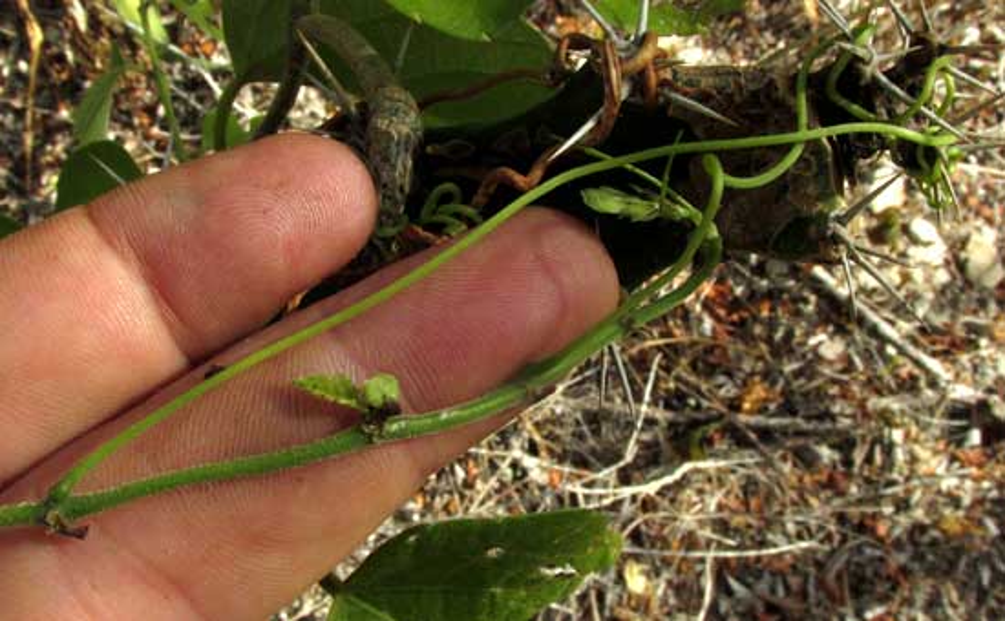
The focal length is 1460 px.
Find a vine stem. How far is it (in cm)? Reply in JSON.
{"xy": [417, 276], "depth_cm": 16.6}
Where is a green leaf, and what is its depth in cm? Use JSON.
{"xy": [636, 207], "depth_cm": 16.5}
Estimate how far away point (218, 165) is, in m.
0.18
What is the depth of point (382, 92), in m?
0.17
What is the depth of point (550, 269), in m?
0.17
